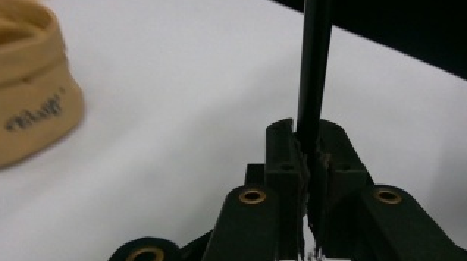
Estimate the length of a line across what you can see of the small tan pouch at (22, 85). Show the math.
True span ≈ 10.1 cm
Endpoints: (22, 0), (22, 159)
Span in the image = 159 - 0 = 159 px
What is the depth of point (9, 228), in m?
0.18
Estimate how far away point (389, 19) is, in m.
0.77
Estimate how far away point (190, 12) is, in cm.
38.8
